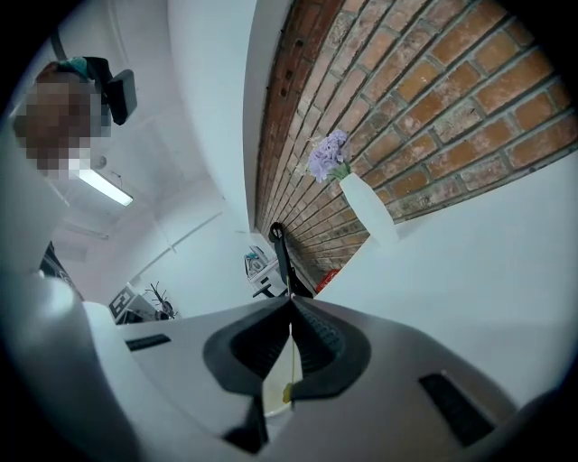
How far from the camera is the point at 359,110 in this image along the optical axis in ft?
0.909

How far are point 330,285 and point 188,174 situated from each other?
10.905ft

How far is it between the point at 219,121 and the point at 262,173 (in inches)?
18.67

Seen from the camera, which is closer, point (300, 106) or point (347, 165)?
point (347, 165)

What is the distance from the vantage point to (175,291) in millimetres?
2020

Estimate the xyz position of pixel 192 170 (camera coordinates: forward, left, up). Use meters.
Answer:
(2.390, 2.061, 1.253)

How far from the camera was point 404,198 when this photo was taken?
12.97 inches

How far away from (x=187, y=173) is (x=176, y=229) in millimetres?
1190

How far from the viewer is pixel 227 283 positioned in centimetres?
234.2

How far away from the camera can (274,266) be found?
6.312 ft

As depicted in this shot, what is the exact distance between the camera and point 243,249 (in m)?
2.611

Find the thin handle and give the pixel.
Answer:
(292,361)

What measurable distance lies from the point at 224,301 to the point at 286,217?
2171 millimetres

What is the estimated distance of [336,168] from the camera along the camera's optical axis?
300 millimetres

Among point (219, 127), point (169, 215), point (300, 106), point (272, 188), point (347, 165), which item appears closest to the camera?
point (347, 165)

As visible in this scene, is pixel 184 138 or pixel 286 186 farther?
pixel 184 138

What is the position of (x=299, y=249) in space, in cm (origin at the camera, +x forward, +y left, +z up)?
(136.6, -9.2, -19.7)

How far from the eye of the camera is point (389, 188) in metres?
0.352
